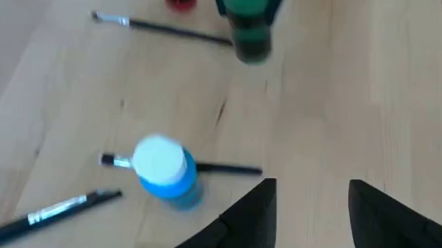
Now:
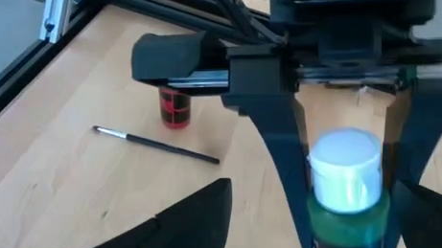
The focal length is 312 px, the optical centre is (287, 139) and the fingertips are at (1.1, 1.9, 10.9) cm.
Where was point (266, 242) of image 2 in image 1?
[291, 122]
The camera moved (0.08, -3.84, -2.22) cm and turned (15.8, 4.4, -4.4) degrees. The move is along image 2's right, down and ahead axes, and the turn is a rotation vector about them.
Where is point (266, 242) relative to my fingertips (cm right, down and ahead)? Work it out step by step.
In image 1: (291, 122)
Lens distortion: small
With the camera's turn undone = (291, 122) rotated by (-15.8, -4.4, 4.4) degrees = (265, 209)
Shift in y = 209 − 242 = -33 px
Pixels from centre = 209 − 139 = 70 px
Depth = (focal length × move down − pixels from centre × move ahead) ÷ shift = (312 × (-3.84) − 70 × (-2.22)) ÷ (-33) = (-1198.08 − (-155.4)) ÷ (-33) = -1042.68 ÷ (-33) = 31.6 cm
Right of the camera = (x − centre x) × depth ÷ focal length = (266 − 287) × 31.6 ÷ 312 = -2.1 cm
Down from the camera = (y − centre y) × depth ÷ focal length = (242 − 139) × 31.6 ÷ 312 = 10.4 cm
From the fingertips = (right, down, depth) − fingertips = (-2.1, 10.4, 31.6) − (1.1, 1.9, 10.9) = (-3.2, 8.5, 20.7) cm
Between the fingers? no
